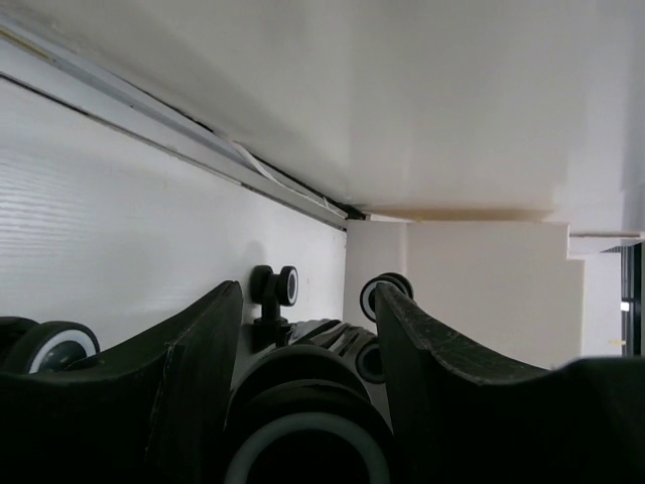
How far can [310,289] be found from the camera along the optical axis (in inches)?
29.94

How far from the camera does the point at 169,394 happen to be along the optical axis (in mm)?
79

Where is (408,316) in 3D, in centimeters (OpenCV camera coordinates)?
(2.2, 1.8, 10.6)

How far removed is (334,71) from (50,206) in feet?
0.722

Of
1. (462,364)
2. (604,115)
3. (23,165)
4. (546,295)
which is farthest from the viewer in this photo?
(546,295)

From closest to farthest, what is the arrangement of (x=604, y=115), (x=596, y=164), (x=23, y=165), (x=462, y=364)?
(x=462, y=364) < (x=23, y=165) < (x=604, y=115) < (x=596, y=164)

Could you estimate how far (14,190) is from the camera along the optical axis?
0.783 feet

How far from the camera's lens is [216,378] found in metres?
0.112

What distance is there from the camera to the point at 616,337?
2102mm

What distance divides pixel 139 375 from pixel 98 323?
27.2 cm

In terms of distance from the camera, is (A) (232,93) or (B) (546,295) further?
(B) (546,295)

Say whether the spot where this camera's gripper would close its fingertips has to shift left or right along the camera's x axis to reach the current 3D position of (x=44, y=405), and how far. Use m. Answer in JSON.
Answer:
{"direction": "left", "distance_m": 0.028}

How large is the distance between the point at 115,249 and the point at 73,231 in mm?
40

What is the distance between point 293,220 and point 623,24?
1.683 ft

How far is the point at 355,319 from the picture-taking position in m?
1.028

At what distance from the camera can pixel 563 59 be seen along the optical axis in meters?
0.259

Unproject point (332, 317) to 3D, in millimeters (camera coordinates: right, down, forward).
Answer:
(15, 159, 906)

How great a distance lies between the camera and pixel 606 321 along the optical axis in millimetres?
2105

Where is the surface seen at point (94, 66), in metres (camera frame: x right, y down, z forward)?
(-0.181, -0.142, 0.305)

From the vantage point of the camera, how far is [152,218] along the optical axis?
0.352 metres

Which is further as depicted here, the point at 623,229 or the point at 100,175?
the point at 623,229

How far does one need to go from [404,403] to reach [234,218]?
1.356 ft

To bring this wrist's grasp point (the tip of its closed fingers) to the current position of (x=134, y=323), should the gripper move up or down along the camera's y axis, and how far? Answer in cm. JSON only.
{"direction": "down", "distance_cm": 4.8}

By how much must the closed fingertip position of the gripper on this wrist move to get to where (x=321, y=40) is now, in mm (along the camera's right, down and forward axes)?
(4, -151, 105)

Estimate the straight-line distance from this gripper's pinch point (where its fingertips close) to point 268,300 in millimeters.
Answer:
370

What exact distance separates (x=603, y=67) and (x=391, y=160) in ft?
0.999

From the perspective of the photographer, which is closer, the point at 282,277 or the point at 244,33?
the point at 244,33
